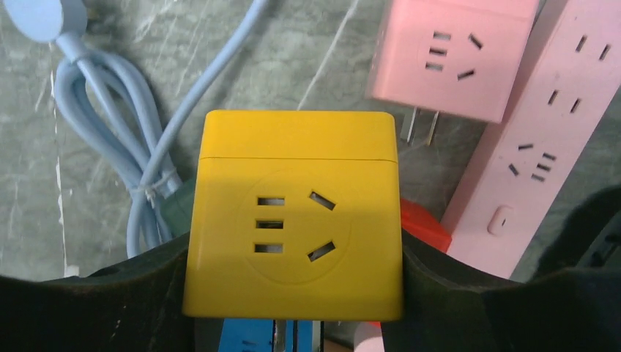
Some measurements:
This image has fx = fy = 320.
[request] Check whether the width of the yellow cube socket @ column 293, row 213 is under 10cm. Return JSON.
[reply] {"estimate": true}
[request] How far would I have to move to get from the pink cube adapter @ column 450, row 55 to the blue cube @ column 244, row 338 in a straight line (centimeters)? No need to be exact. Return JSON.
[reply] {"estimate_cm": 18}
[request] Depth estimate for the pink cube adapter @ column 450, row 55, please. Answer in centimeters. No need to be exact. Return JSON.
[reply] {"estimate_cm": 14}
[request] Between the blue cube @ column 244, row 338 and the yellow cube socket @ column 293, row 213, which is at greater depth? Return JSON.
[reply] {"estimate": "blue cube"}
